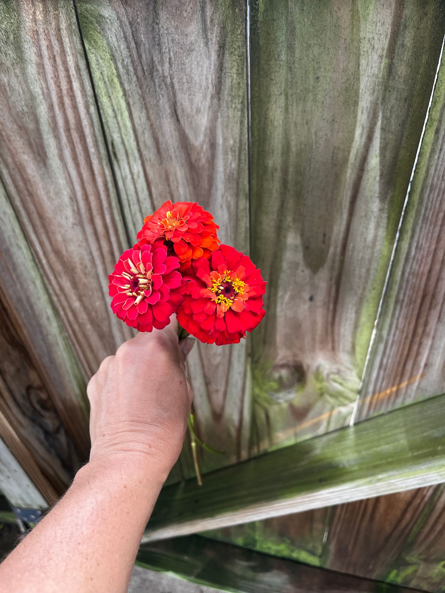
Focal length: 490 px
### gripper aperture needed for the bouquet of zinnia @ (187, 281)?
11.3 cm

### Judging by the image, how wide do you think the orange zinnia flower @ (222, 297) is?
7.4 cm

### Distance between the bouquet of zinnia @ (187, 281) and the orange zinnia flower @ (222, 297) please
3.2 cm

